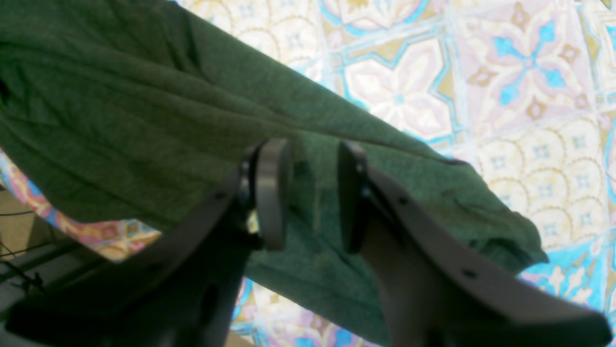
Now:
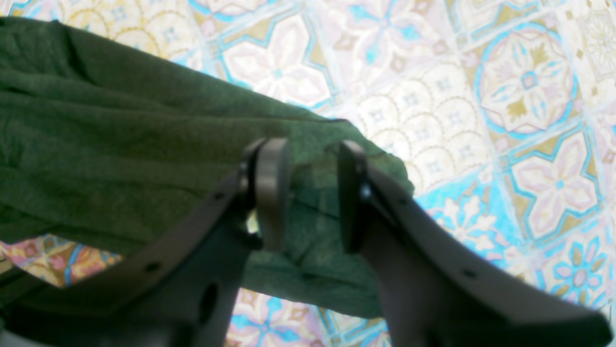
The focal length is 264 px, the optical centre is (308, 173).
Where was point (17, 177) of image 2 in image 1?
[117, 159]
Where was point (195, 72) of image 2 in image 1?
[314, 84]
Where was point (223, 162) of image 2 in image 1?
[324, 183]
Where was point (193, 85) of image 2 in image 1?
[308, 97]
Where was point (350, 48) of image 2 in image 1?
[485, 84]
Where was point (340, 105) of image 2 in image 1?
[459, 144]
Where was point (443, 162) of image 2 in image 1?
[561, 225]
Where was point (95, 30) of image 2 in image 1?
[219, 23]
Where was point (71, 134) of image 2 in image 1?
[178, 127]
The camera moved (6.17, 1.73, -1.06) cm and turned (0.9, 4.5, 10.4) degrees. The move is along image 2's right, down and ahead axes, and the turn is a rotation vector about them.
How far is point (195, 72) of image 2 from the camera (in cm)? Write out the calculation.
Same point in image 1: (314, 84)
Lens distortion: small
With the camera's turn undone = (314, 84) rotated by (-0.9, -4.5, -10.4) degrees = (278, 91)
Shift in x = 278 - 195 = 83 px
Pixels from centre = 278 - 308 = -30 px
Depth = (focal length × move right - pixels from centre × move ahead) / shift = (264 × 6.17 - (-30) × (-1.06)) / 83 = (1628.88 - 31.8) / 83 = 1597.08 / 83 = 19.2 cm
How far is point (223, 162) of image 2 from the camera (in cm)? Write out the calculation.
Same point in image 1: (324, 183)
Lens distortion: small
With the camera's turn undone = (324, 183) rotated by (-0.9, -4.5, -10.4) degrees = (305, 186)
Shift in x = 305 - 223 = 82 px
Pixels from centre = 305 - 308 = -3 px
Depth = (focal length × move right - pixels from centre × move ahead) / shift = (264 × 6.17 - (-3) × (-1.06)) / 82 = (1628.88 - 3.18) / 82 = 1625.7 / 82 = 19.8 cm
